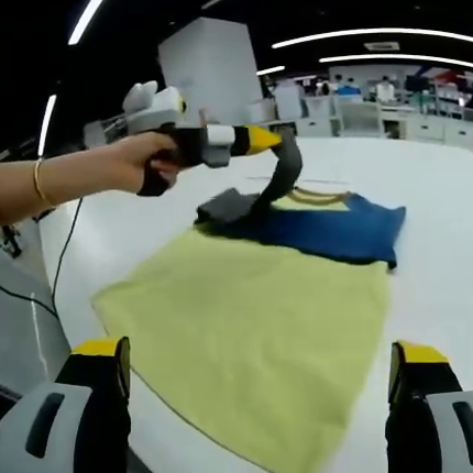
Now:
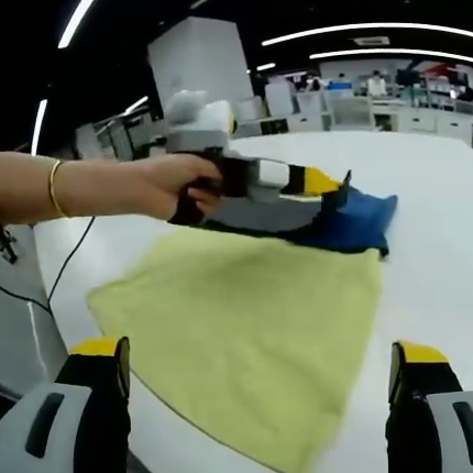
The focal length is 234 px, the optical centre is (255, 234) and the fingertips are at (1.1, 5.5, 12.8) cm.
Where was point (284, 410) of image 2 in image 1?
[288, 415]
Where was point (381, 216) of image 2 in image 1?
[389, 227]
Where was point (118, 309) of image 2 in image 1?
[122, 310]
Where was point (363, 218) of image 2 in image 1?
[371, 228]
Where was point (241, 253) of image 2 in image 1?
[248, 259]
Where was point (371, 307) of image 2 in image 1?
[379, 318]
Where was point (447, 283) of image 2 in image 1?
[453, 296]
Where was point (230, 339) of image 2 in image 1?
[234, 344]
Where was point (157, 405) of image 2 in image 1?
[162, 407]
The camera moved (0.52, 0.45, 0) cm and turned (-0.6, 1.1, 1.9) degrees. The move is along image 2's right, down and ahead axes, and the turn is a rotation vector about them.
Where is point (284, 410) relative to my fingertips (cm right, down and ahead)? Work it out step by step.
In image 1: (288, 415)
Lens distortion: too large to triangulate
Depth by eye ≈ 13.3 cm
Right of the camera ≈ 2.0 cm
Down from the camera ≈ 12.7 cm
From the fingertips = (right, down, depth) − fingertips = (2.0, 12.7, 13.3) − (1.1, 5.5, 12.8) = (0.9, 7.2, 0.5) cm
Is that point where the fingertips would close? no
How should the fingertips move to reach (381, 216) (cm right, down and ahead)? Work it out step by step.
In image 1: (389, 227)
Lens distortion: too large to triangulate
Depth by eye ≈ 29.6 cm
Right of the camera ≈ 17.7 cm
Down from the camera ≈ -2.7 cm
From the fingertips = (right, down, depth) − fingertips = (17.7, -2.7, 29.6) − (1.1, 5.5, 12.8) = (16.6, -8.2, 16.8) cm
Is that point where the fingertips would close? no
